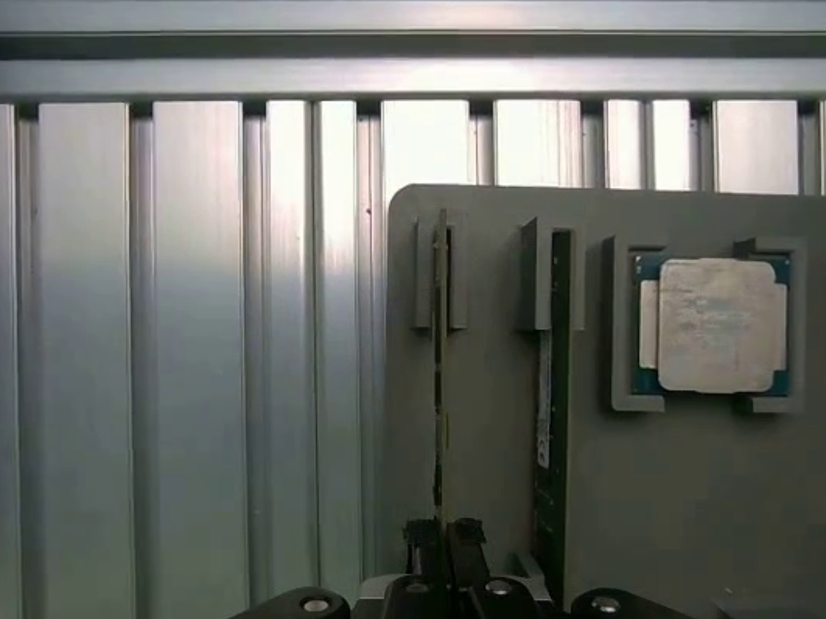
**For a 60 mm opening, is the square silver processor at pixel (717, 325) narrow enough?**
yes

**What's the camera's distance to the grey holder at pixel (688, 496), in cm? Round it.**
I'd estimate 21 cm.

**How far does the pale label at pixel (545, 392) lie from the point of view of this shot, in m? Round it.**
Looks like 0.20 m.

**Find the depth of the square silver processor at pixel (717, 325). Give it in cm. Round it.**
20 cm from the camera.

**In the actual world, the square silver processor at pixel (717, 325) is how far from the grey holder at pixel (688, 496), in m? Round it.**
I get 0.06 m.

